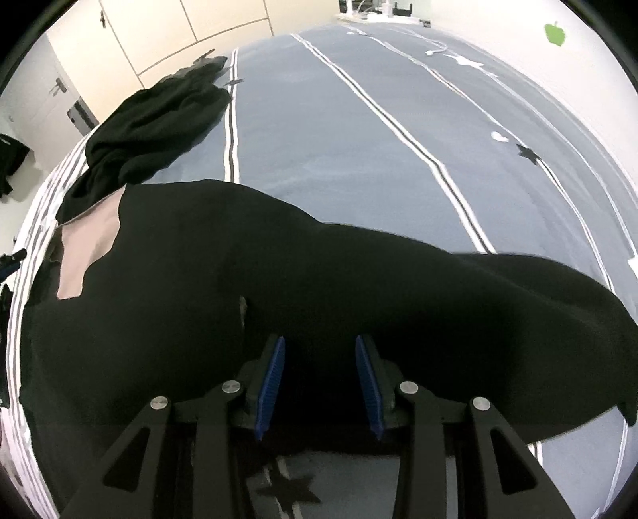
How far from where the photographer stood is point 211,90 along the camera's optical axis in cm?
28.1

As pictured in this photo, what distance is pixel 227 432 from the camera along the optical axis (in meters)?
0.06

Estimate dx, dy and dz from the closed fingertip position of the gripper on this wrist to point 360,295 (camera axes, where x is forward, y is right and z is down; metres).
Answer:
(0.006, 0.022, -0.027)

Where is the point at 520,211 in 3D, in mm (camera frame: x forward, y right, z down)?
(167, 188, -63)

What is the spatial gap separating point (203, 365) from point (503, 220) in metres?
0.26

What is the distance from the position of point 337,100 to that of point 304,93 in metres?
0.06

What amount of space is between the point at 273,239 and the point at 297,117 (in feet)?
0.63

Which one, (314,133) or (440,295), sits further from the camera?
(314,133)

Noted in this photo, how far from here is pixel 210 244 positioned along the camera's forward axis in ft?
0.56

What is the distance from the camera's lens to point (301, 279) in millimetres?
150

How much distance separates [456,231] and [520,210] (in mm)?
86

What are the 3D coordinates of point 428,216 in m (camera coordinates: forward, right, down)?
(0.177, 0.087, -0.049)

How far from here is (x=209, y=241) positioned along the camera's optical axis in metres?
0.17

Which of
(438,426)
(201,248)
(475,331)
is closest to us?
(438,426)

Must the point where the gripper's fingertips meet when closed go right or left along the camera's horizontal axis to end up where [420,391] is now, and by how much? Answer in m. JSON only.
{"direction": "right", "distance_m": 0.034}

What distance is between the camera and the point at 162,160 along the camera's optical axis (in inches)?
10.62

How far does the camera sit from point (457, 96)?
25.0 cm

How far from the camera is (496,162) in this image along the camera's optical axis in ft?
0.63

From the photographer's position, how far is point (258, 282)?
156 mm

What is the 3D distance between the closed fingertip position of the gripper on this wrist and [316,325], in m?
0.01

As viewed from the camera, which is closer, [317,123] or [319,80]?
[317,123]

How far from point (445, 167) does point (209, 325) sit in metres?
0.24

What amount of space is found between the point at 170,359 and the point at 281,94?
360 millimetres

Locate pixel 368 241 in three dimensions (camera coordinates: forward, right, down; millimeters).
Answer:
(147, 30, -23)

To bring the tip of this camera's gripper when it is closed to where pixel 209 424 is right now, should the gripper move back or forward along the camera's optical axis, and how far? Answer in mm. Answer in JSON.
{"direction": "back", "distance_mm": 70}

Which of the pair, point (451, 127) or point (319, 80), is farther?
point (319, 80)

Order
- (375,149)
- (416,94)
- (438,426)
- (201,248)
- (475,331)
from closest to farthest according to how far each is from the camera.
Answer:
(438,426) < (475,331) < (201,248) < (375,149) < (416,94)
